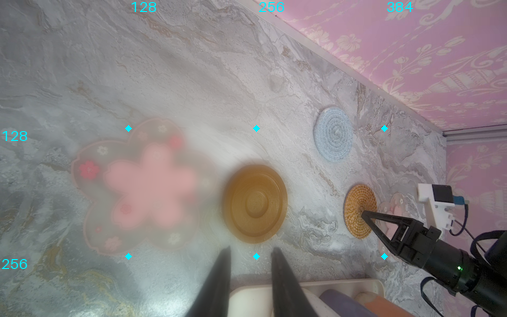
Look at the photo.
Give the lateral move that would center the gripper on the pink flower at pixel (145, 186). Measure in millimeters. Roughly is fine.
Just about 126 mm left.
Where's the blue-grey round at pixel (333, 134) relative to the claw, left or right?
My answer: right.
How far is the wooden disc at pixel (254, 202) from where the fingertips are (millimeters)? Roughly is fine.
Around 181 mm to the wooden disc at pixel (254, 202).
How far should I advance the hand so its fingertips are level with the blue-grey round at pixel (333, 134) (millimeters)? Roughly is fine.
273 mm more.
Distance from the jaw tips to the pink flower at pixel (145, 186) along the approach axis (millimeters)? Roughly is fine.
That'd be 117 mm.
